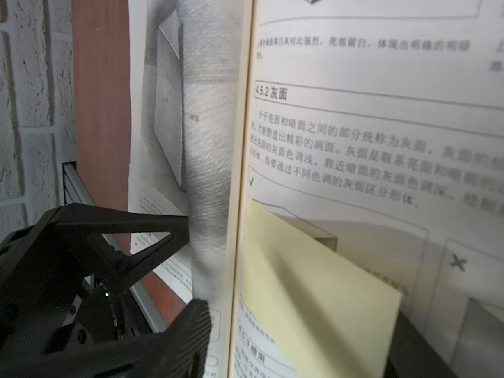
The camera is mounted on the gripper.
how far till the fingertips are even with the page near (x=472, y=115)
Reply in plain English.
Counting only the direction the gripper points, the page near (x=472, y=115) is ahead of the jaw tips by 0.4in.
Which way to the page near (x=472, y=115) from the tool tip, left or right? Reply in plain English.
In this image, the page near (x=472, y=115) sits on the gripper's right.
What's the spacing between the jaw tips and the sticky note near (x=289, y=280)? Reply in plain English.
From the fingertips, the distance to the sticky note near (x=289, y=280) comes to 0.7in.
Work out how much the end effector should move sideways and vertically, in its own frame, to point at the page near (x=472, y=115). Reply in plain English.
To center the page near (x=472, y=115) on the tool axis, the gripper moves 1.9in to the right and 2.5in up.
